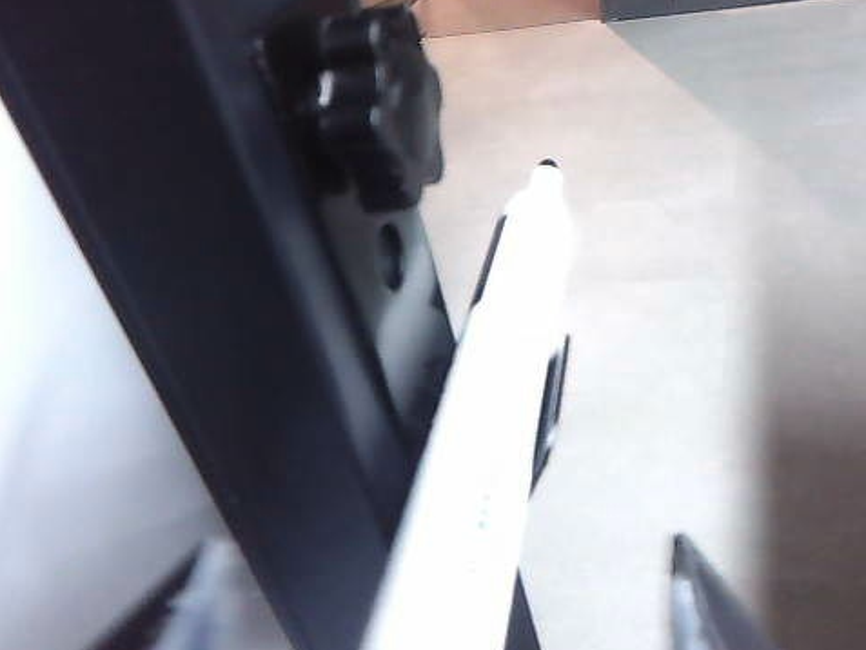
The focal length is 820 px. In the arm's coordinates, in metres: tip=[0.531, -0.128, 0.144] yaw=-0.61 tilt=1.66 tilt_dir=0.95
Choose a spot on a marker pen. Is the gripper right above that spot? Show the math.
Marker pen: at (485, 427)
Spot straight below the gripper: (452, 545)
Gap right in the picture: about 0.004 m
Gap up in the picture: about 0.012 m
Picture right, in the arm's axes = (cos(yaw), sin(yaw)) = (cos(-0.61), sin(-0.61)) = (0.820, -0.573)
Picture up, in the arm's axes = (-sin(yaw), cos(yaw)) = (0.573, 0.820)
Move = gap right * picture right + gap up * picture up = 0.004 * (0.820, -0.573) + 0.012 * (0.573, 0.820) = (0.010, 0.008) m
Target = tip + move = (0.531, -0.128) + (0.010, 0.008) = (0.541, -0.120) m
Distance to move = sqrt(0.010^2 + 0.008^2) = 0.013 m
Lined up (within 0.02 m)? 0.013 < 0.02, so yes
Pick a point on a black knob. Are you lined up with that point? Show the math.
Black knob: at (376, 100)
Spot straight below the gripper: (452, 545)
Gap right in the picture: about 0.001 m
Gap up in the picture: about 0.012 m
Picture right, in the arm's axes = (cos(yaw), sin(yaw)) = (cos(-0.61), sin(-0.61)) = (0.820, -0.573)
Picture up, in the arm's axes = (-sin(yaw), cos(yaw)) = (0.573, 0.820)
Move = gap right * picture right + gap up * picture up = 0.001 * (0.820, -0.573) + 0.012 * (0.573, 0.820) = (0.008, 0.009) m
Target = tip + move = (0.531, -0.128) + (0.008, 0.009) = (0.539, -0.119) m
Distance to move = sqrt(0.008^2 + 0.009^2) = 0.012 m
Lined up (within 0.02 m)? 0.012 < 0.02, so yes
